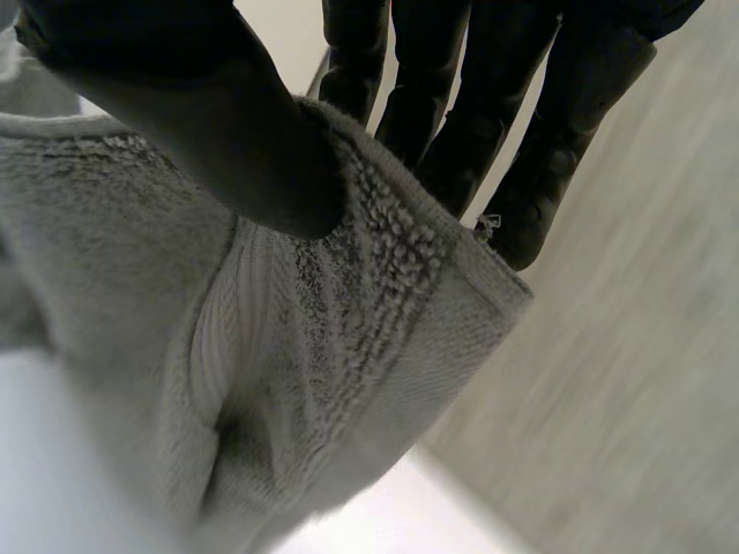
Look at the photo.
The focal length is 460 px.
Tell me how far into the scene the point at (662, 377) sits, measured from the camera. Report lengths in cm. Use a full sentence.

The estimated depth of the point at (662, 377) from the camera is 52.9 cm.

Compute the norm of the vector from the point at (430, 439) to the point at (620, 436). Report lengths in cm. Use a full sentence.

The point at (620, 436) lies at a distance from the point at (430, 439) of about 26.1 cm.

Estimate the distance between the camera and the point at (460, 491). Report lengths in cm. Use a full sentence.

From the lens, the point at (460, 491) is about 65.2 cm away.

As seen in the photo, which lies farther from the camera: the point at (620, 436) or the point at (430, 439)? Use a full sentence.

Looking at the point at (620, 436) and the point at (430, 439), the one further back is the point at (430, 439).

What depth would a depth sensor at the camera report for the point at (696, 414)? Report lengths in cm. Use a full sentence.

From where the picture was taken, the point at (696, 414) is about 50.5 cm away.

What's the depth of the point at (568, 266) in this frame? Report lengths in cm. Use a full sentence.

The point at (568, 266) has a depth from the camera of 60.8 cm.

